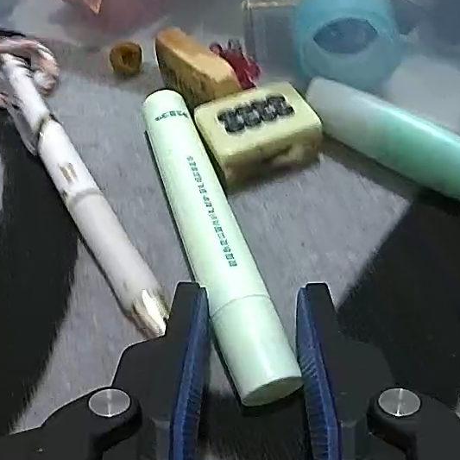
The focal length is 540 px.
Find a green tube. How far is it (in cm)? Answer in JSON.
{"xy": [217, 236], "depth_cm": 13.5}
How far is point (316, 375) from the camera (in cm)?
8.6
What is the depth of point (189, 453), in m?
0.076
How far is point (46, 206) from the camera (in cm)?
16.2
